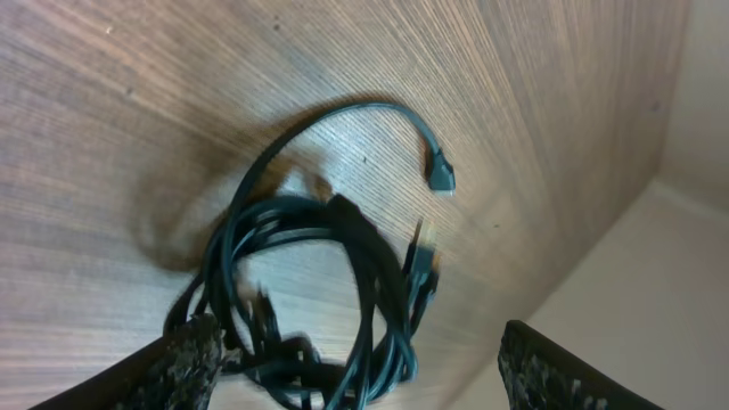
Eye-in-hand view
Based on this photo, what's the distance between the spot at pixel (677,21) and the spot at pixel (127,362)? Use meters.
0.568 m.
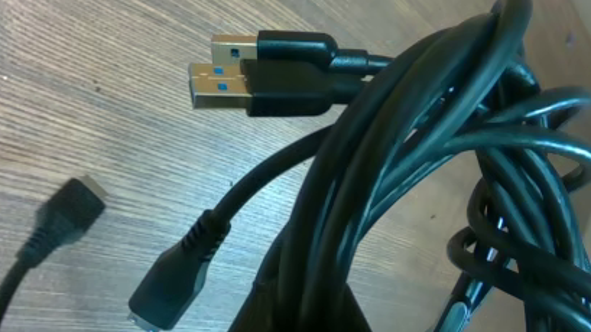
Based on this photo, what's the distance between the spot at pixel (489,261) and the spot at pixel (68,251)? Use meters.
0.208 m.
